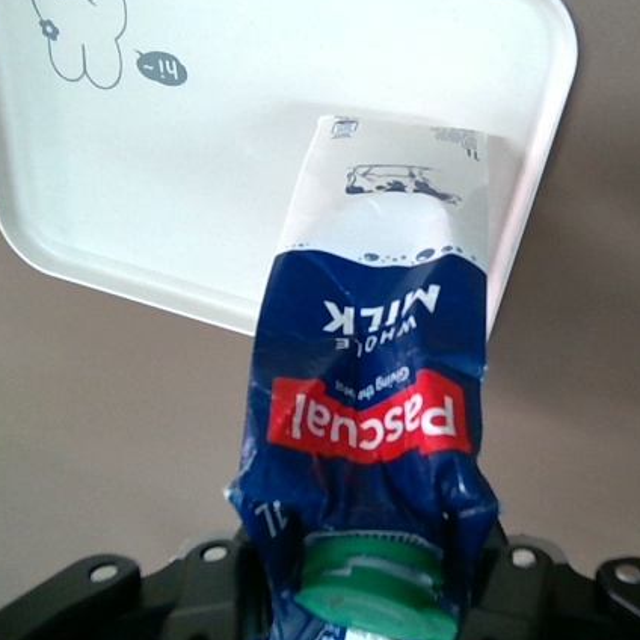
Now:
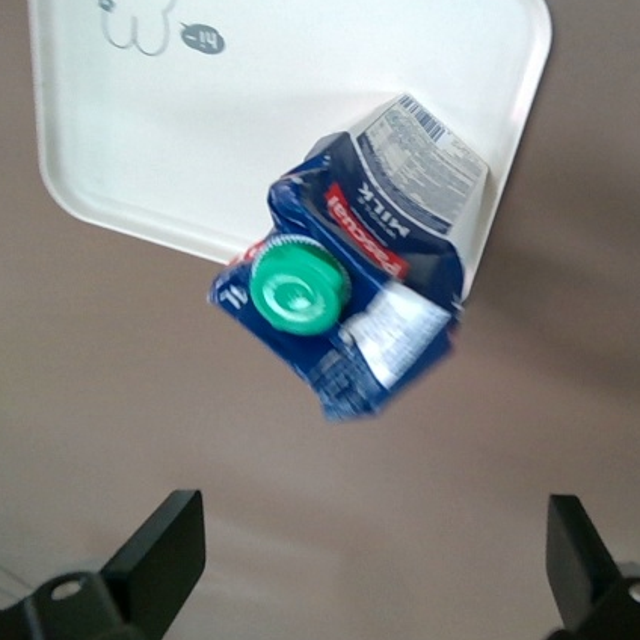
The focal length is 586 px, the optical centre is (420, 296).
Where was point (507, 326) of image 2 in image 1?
[530, 387]
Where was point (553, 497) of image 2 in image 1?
on the gripper
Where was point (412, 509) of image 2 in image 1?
hidden
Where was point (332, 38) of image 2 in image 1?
[311, 62]
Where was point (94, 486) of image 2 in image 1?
[87, 541]
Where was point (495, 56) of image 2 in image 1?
[508, 79]
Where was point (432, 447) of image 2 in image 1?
hidden
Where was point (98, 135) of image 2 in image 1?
[56, 178]
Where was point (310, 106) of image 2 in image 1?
[290, 142]
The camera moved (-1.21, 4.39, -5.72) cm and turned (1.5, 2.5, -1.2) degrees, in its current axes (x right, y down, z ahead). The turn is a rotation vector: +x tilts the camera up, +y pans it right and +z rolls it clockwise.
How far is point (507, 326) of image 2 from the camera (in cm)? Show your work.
In image 1: (530, 387)
Lens distortion: small
Without the rotation = (530, 387) rotated by (-1.5, -2.5, 1.2) degrees = (502, 404)
Parallax in y = 404 − 326 = 78 px
Pixels from centre = 404 − 296 = 108 px
Depth = (focal length × move down − pixels from centre × move ahead) ÷ parallax = (586 × 4.39 − 108 × (-5.72)) ÷ 78 = (2572.54 − (-617.76)) ÷ 78 = 3190.3 ÷ 78 = 40.9 cm
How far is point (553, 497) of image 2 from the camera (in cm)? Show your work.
In image 1: it moves with the camera, so can't triangulate
Depth ≈ 14.3 cm
